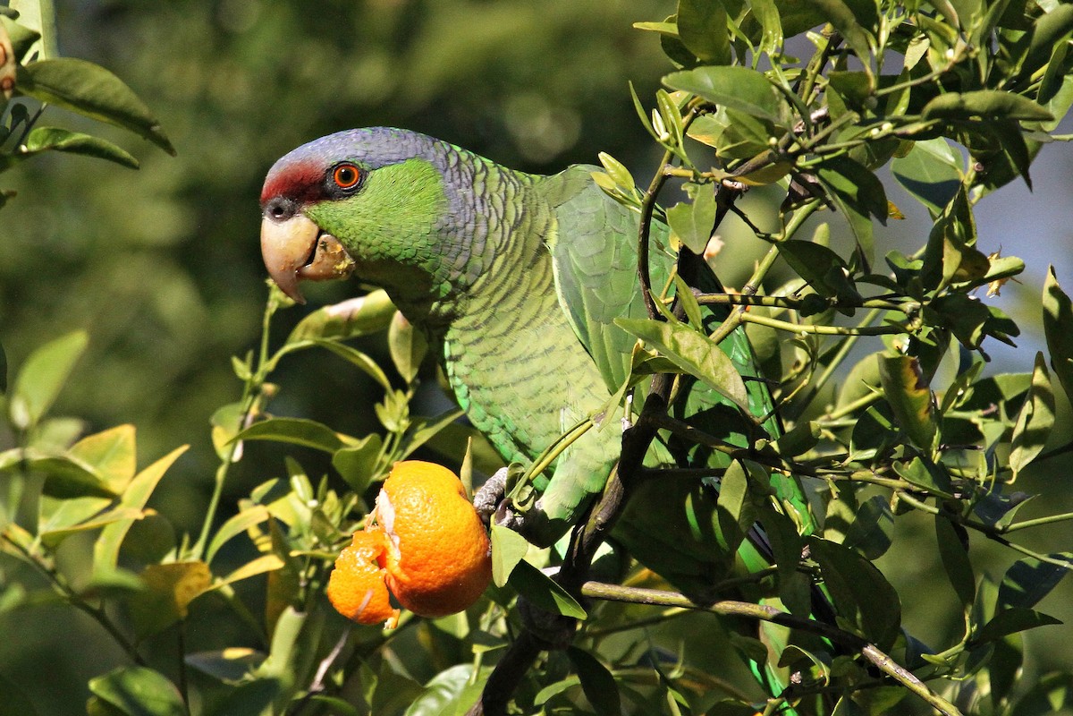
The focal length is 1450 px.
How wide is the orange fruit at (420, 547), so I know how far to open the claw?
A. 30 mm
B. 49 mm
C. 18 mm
B
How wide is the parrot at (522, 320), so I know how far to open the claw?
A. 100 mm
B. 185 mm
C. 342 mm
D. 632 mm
A
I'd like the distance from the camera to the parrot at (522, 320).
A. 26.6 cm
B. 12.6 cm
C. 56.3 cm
C
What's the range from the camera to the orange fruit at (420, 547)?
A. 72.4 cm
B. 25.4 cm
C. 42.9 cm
C
